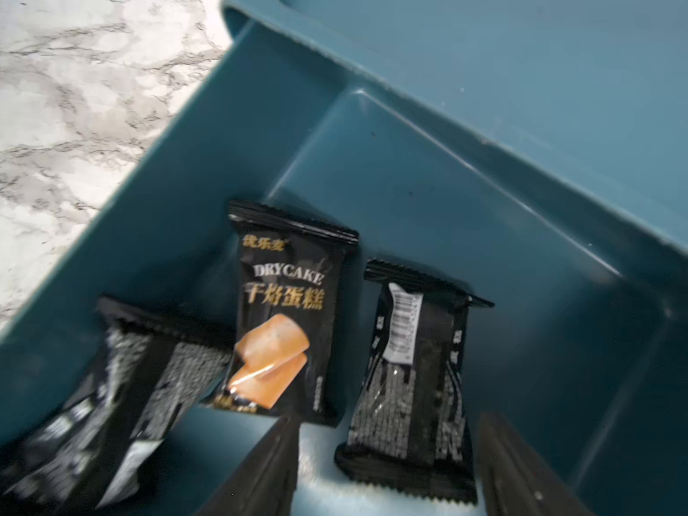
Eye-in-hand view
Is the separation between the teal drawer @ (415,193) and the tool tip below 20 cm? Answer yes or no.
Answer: yes
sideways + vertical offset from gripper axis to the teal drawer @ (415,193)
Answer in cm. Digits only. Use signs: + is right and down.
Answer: +1.5, -5.3
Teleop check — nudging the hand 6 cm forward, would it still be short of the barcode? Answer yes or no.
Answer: no
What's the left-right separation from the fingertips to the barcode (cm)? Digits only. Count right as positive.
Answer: +0.8
